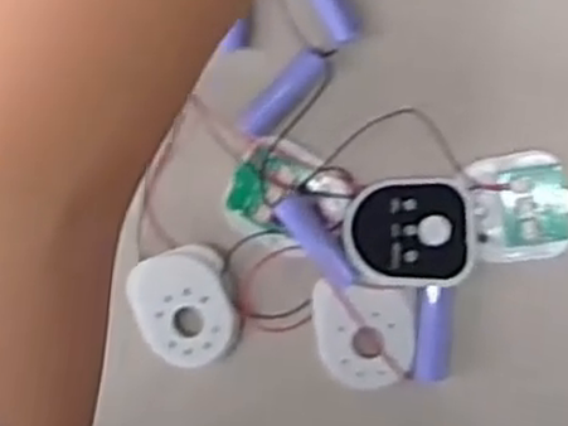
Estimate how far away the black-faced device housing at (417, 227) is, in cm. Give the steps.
Opposite edges: (342, 233), (475, 233)
True size ≈ 6.0 cm
Size in the image = 475 - 342 = 133 px
Focal length ≈ 940 px
Depth = focal length * true size / size in the image = 940 * 6.0 / 133 = 42.4 cm
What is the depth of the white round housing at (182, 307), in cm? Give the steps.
Opposite edges: (166, 250), (202, 367)
True size ≈ 5.8 cm
Size in the image = sqrt((202 - 166)^2 + (367 - 250)^2) = 122 px
Depth = focal length * true size / size in the image = 940 * 5.8 / 122 = 44.7 cm
